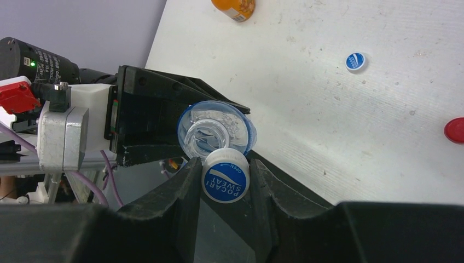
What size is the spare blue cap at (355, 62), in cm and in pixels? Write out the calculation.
Physical size ≈ 2.7 cm
Opposite edges: (355, 52), (355, 70)
Size in the image = 70 − 52 = 18 px
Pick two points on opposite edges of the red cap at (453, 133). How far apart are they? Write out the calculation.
Physical size ≈ 2.9 cm
Opposite edges: (453, 119), (453, 142)
Size in the image = 142 − 119 = 23 px
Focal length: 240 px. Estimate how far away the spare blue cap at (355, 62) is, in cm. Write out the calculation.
Depth = focal length × physical size / size in the image = 240 × 2.7 / 18 = 36.0 cm
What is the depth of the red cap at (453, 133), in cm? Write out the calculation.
Depth = focal length × physical size / size in the image = 240 × 2.9 / 23 = 30.3 cm
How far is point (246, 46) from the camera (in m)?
0.52
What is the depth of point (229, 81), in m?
0.54
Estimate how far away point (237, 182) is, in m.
0.13
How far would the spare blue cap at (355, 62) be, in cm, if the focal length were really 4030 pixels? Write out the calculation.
Depth = focal length × physical size / size in the image = 4030 × 2.7 / 18 = 604.5 cm
